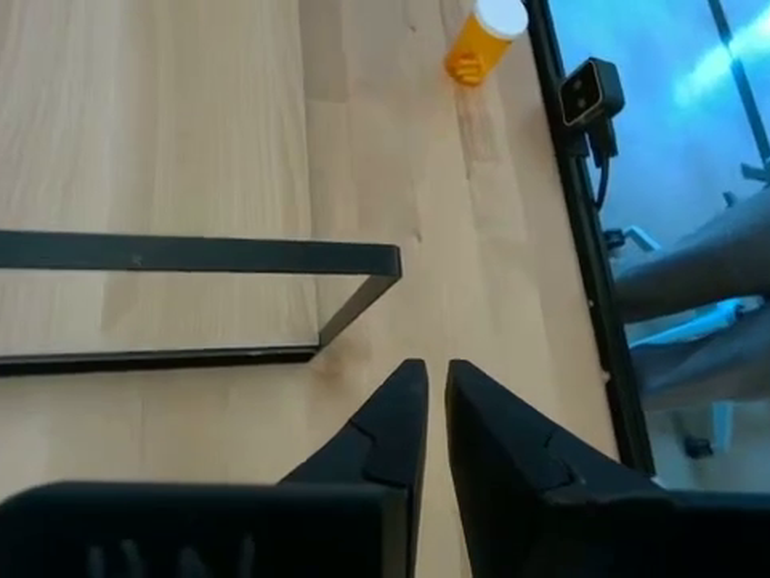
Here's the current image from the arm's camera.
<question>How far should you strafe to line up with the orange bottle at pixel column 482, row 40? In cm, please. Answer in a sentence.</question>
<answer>Laterally, the orange bottle at pixel column 482, row 40 lies away from the gripper tips by 6.3cm to the right.</answer>
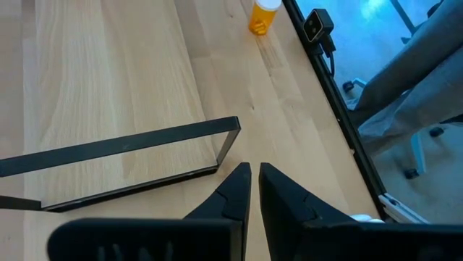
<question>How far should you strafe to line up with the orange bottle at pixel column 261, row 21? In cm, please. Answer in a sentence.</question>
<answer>Laterally, the orange bottle at pixel column 261, row 21 lies away from the gripper tips by 3.9cm to the right.</answer>
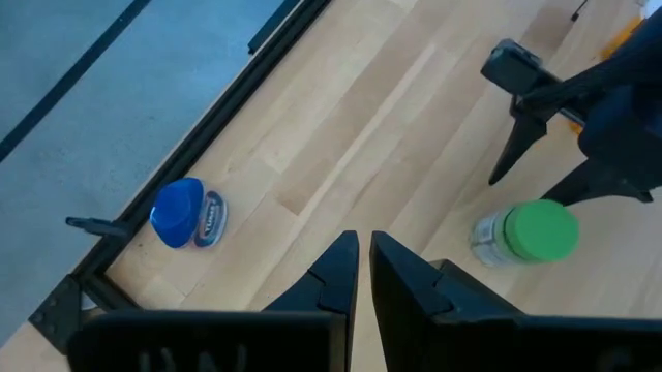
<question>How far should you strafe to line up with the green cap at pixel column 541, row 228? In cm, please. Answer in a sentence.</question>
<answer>Laterally, the green cap at pixel column 541, row 228 lies away from the gripper tips by 13.7cm to the right.</answer>
